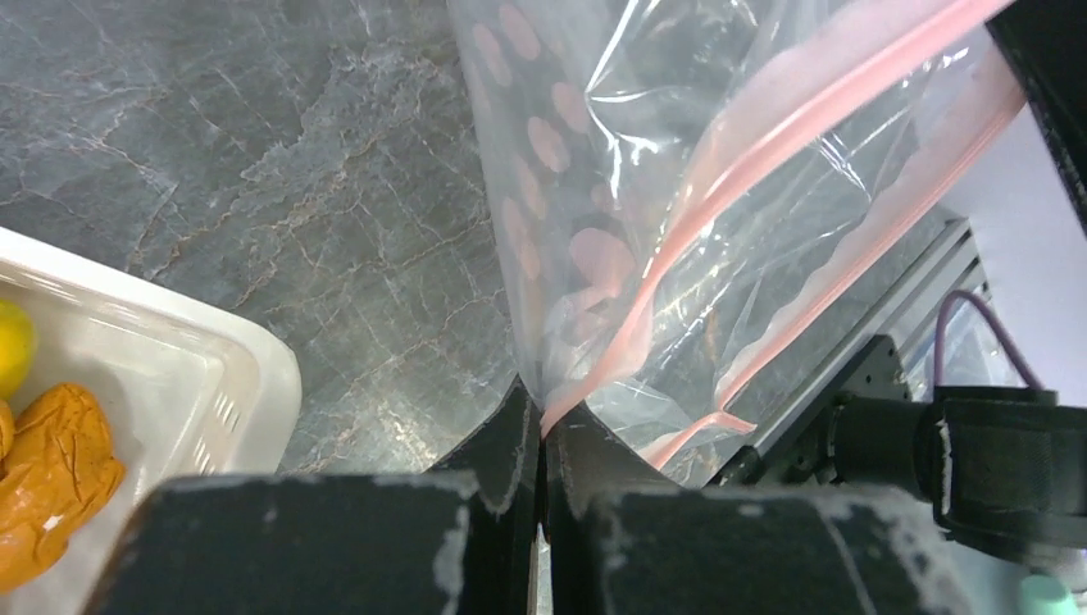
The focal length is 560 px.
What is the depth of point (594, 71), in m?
0.17
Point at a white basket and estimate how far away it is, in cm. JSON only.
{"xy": [186, 372], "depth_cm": 19.0}
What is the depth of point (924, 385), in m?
0.47
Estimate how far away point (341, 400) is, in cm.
21.8
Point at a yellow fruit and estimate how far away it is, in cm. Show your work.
Position in the image: (17, 326)
Edges: (18, 306), (18, 387)
Span in pixels = 387 - 306 = 81 px
Real span ≈ 2.2 cm
Distance = focal length × real span / span in pixels = 560 × 2.2 / 81 = 15.2 cm
